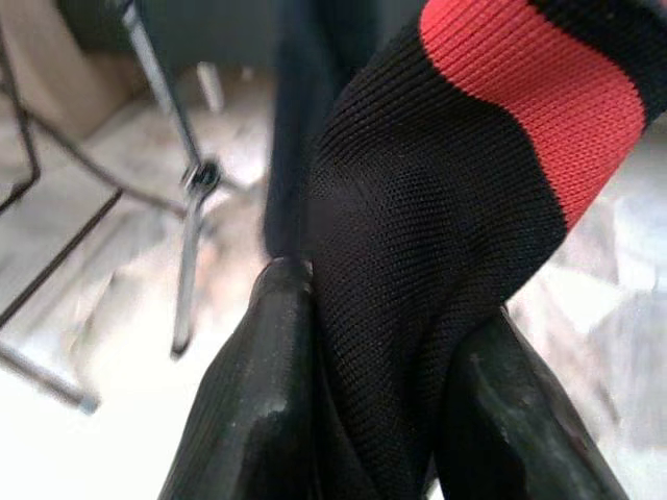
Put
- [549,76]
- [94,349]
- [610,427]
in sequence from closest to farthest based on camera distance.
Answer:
[549,76], [610,427], [94,349]

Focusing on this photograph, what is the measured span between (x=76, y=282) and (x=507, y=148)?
1.074 meters

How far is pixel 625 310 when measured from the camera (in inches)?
32.76

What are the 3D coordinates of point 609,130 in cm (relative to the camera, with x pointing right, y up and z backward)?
(3.8, 1.7, -5.9)

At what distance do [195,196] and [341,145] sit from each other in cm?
70.6

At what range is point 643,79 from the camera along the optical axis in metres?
0.055

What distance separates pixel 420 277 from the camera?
0.061m

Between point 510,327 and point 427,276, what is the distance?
1.5cm

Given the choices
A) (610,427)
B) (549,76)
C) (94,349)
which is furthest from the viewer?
(94,349)

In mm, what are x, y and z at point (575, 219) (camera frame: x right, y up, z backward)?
(35, 4, -63)

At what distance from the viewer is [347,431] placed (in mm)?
61

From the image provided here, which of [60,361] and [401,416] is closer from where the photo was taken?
[401,416]

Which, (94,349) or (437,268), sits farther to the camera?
(94,349)

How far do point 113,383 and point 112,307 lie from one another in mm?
177

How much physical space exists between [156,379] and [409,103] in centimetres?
84.7

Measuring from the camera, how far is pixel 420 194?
6.3 cm

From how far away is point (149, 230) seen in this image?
1029mm

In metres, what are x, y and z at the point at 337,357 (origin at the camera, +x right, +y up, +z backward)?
(0.000, -0.016, -0.062)

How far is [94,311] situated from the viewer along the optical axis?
88.3cm

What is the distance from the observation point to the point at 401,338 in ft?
0.200

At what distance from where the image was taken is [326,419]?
61 millimetres

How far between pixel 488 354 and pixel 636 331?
0.939 metres

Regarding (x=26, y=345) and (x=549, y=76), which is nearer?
(x=549, y=76)
